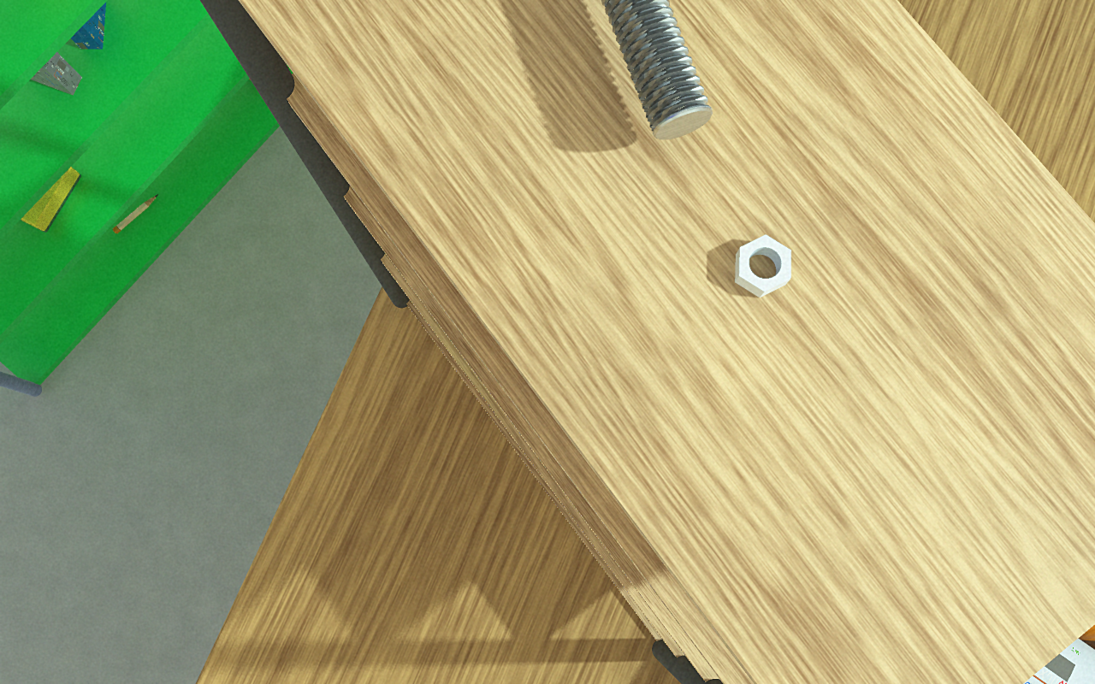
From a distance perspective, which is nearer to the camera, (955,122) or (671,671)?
(955,122)

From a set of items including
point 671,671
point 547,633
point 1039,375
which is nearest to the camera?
point 1039,375

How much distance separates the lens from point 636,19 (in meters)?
0.330

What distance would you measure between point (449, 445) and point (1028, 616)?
0.631 meters

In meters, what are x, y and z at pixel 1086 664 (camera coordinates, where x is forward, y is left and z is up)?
(0.787, -0.391, -0.234)

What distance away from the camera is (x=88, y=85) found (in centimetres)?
143.1

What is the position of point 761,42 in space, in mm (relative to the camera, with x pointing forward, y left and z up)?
(363, -72, 100)

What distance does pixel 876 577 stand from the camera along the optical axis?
32.9cm

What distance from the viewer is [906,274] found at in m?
0.347

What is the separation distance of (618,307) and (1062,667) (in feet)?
2.002

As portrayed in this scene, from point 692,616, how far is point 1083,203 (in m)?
0.680

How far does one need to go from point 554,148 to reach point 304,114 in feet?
0.649

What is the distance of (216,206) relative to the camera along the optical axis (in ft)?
5.926

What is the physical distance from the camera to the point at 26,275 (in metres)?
1.574

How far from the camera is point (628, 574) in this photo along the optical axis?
607mm

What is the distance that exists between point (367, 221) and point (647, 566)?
289mm

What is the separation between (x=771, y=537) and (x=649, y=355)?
0.067 meters

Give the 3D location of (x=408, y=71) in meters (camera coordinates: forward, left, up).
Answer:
(0.362, 0.046, 0.090)

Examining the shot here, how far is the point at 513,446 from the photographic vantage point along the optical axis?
0.905 m

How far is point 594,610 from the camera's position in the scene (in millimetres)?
888

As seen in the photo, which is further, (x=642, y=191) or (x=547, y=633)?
(x=547, y=633)

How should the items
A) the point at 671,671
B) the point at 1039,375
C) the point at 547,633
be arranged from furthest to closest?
the point at 547,633 > the point at 671,671 > the point at 1039,375
